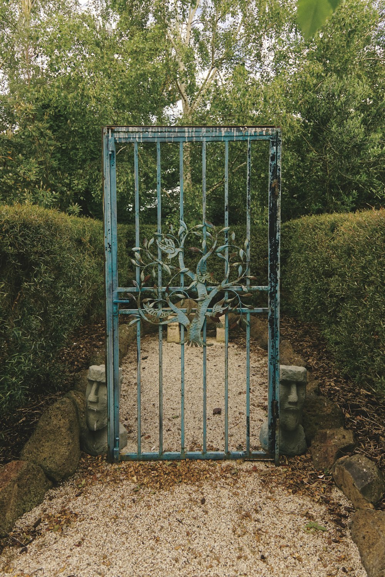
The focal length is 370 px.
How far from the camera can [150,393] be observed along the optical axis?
455 centimetres

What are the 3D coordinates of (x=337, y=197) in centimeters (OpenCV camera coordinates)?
(358, -226, 922)

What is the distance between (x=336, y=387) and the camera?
4.11 m

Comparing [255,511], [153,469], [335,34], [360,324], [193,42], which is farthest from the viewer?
[193,42]

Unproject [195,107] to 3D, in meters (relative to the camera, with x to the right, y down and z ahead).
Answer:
(0.08, -5.25, 10.79)

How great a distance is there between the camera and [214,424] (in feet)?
12.4

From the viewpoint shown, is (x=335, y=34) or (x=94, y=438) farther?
(x=335, y=34)

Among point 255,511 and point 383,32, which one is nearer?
point 255,511

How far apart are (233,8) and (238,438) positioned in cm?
1121

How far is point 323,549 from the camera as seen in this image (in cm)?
213

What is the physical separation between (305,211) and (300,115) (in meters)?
2.41

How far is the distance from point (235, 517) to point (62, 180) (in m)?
8.14

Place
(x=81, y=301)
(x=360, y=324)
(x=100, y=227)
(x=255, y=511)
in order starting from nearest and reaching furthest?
(x=255, y=511) → (x=360, y=324) → (x=81, y=301) → (x=100, y=227)

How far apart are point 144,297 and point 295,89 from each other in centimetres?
583

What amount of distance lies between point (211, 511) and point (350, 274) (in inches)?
97.3

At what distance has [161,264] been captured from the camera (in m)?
2.79

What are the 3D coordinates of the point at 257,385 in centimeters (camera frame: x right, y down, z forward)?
(84, 125, 479)

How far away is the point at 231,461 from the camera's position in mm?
3012

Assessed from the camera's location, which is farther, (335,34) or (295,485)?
(335,34)

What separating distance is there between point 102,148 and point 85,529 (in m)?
2.58

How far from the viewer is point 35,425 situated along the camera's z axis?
3.04 meters

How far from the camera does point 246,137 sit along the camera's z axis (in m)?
2.72

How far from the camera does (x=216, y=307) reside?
2828 mm
